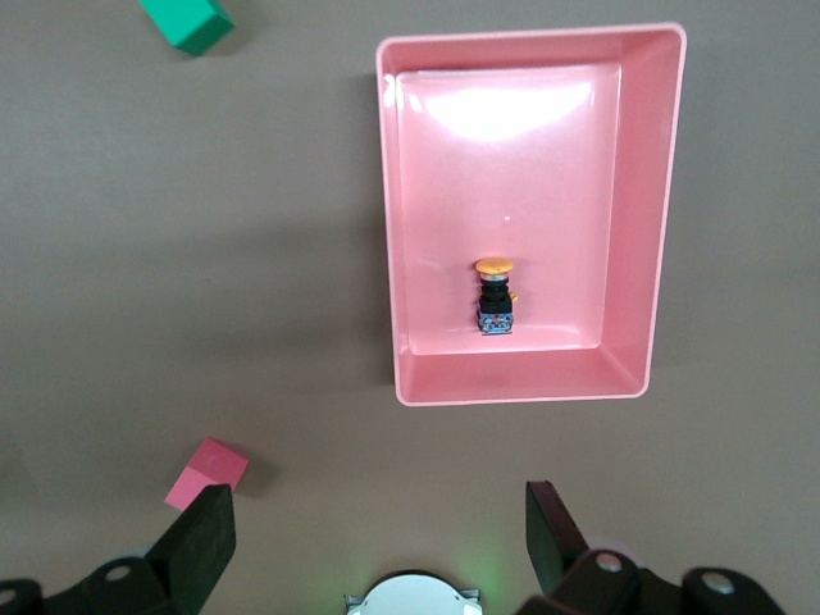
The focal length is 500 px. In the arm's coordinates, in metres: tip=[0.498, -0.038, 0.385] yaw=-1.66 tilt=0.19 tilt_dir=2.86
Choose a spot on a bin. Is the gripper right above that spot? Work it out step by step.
Bin: at (391, 256)
Where the gripper would land: (412, 256)
Error right in the picture: about -0.015 m
Error up in the picture: about 0.020 m
Picture right, in the arm's axes = (cos(yaw), sin(yaw)) = (cos(-1.66), sin(-1.66)) = (-0.089, -0.996)
Picture up, in the arm's axes = (-sin(yaw), cos(yaw)) = (0.996, -0.089)
Move = error right * picture right + error up * picture up = -0.015 * (-0.089, -0.996) + 0.020 * (0.996, -0.089) = (0.021, 0.013) m
New position = tip + move = (0.498, -0.038) + (0.021, 0.013) = (0.519, -0.025) m
Length of the move = sqrt(0.021^2 + 0.013^2) = 0.025 m
Lined up (within 0.02 m)? 0.025 >= 0.02, so no
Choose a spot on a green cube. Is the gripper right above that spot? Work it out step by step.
Green cube: at (188, 22)
Where the gripper would land: (412, 256)
Error right in the picture: about -0.188 m
Error up in the picture: about 0.218 m
Picture right, in the arm's axes = (cos(yaw), sin(yaw)) = (cos(-1.66), sin(-1.66)) = (-0.089, -0.996)
Picture up, in the arm's axes = (-sin(yaw), cos(yaw)) = (0.996, -0.089)
Move = error right * picture right + error up * picture up = -0.188 * (-0.089, -0.996) + 0.218 * (0.996, -0.089) = (0.234, 0.168) m
New position = tip + move = (0.498, -0.038) + (0.234, 0.168) = (0.732, 0.130) m
Length of the move = sqrt(0.234^2 + 0.168^2) = 0.288 m
Lined up (within 0.02 m)? 0.288 >= 0.02, so no
